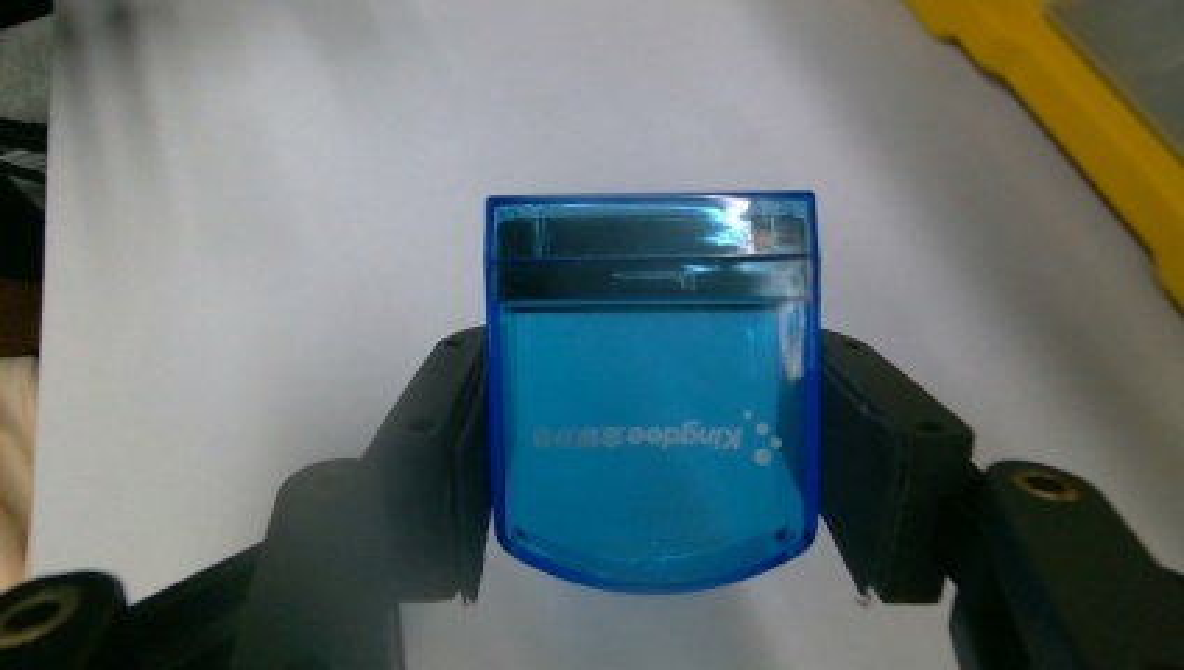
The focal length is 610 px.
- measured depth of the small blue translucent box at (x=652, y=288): 7 cm
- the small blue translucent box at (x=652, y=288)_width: 4 cm
